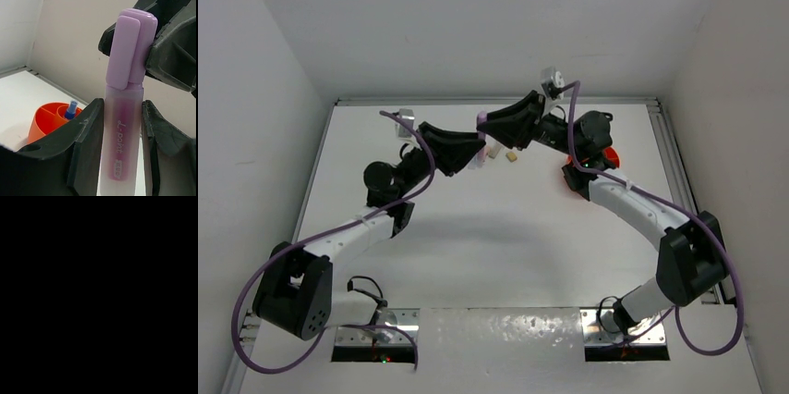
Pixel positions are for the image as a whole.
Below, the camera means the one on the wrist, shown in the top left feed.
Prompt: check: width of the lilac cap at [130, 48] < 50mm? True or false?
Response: True.

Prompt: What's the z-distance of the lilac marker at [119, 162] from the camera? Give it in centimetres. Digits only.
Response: 14.5

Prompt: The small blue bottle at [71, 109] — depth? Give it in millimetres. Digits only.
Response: 506

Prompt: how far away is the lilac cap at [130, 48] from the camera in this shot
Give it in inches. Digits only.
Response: 5.0

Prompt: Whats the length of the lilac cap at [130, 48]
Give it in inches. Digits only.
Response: 1.8

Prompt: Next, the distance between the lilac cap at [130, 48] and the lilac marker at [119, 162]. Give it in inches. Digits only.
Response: 2.8

